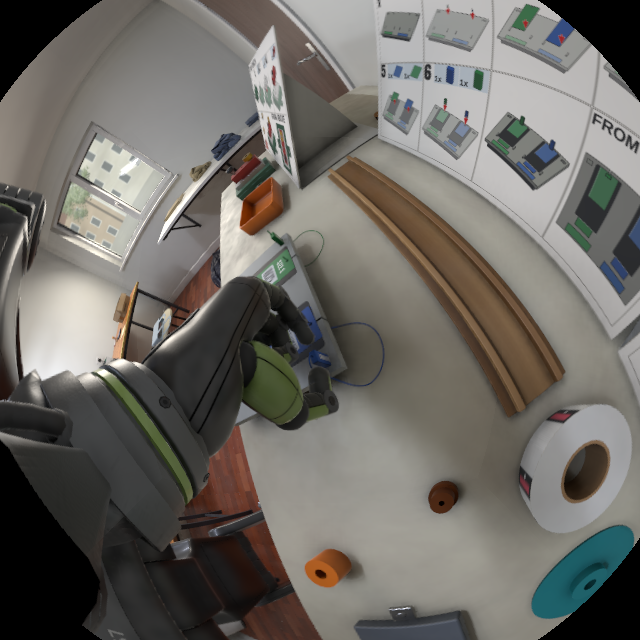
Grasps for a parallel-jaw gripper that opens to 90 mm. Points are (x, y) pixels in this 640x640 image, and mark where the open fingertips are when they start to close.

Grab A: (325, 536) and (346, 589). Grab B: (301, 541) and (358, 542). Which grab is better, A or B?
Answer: A

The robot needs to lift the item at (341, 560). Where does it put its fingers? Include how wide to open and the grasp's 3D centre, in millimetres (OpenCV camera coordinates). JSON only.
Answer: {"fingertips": [[311, 546], [354, 580]], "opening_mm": 59, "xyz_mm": [12, 239, 138]}

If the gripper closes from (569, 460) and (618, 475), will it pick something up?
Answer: Yes

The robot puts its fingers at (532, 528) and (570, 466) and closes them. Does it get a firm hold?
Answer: Yes

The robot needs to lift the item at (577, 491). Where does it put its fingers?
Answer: [[514, 505], [570, 394]]

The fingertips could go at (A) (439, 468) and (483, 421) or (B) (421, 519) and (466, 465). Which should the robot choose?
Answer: B

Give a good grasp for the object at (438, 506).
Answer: [[416, 490], [471, 496]]

